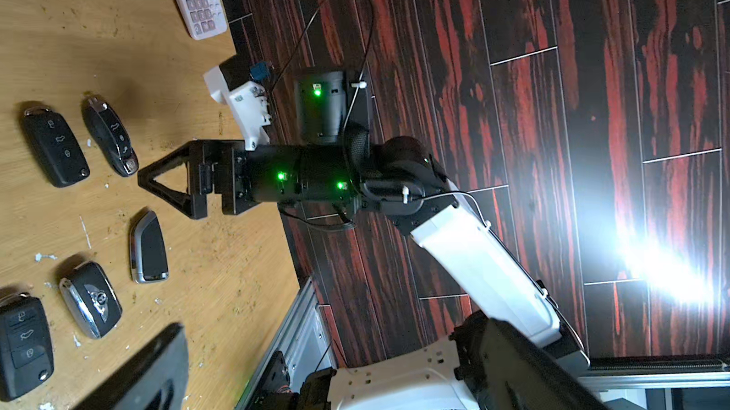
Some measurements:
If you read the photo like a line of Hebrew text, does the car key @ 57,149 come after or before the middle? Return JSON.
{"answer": "after"}

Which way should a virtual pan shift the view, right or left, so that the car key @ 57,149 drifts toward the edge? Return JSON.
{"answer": "right"}

